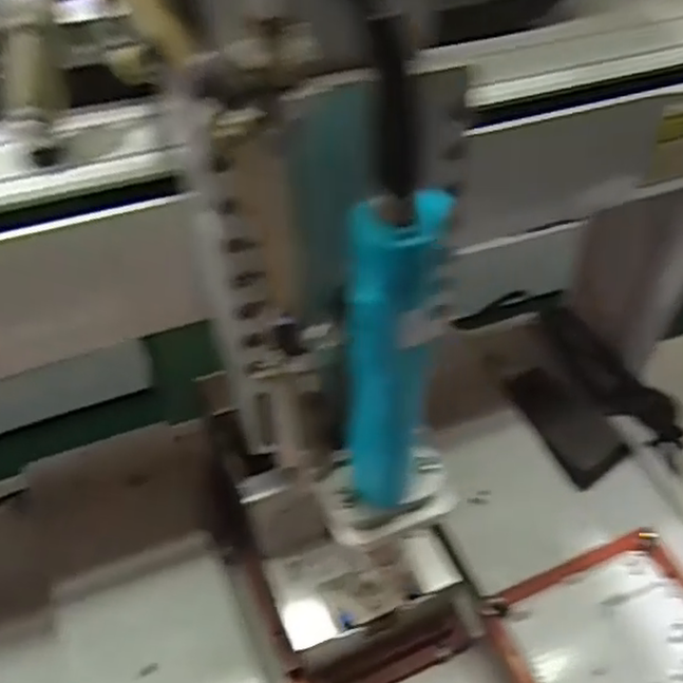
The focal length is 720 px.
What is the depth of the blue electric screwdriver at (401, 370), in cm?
30.9
